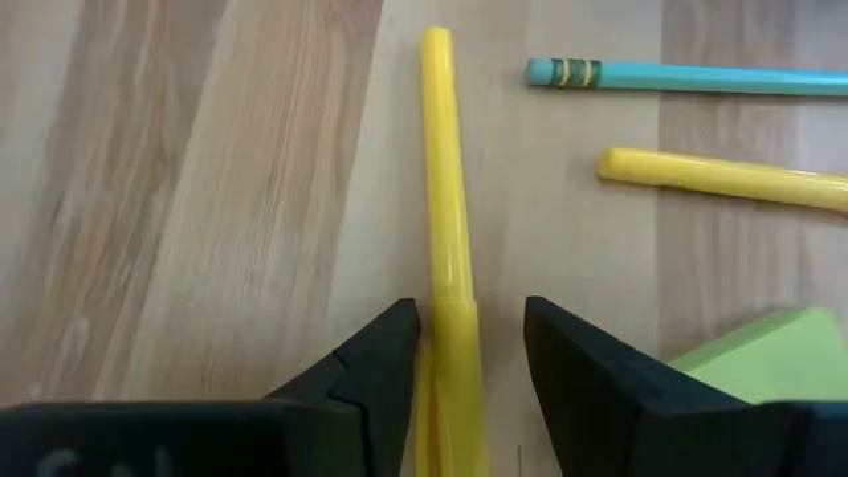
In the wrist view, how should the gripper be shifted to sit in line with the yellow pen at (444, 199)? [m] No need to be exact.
Correction is 0.01 meters left and 0.03 meters up.
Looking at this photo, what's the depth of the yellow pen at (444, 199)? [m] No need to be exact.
It's roughly 0.11 meters from the lens.
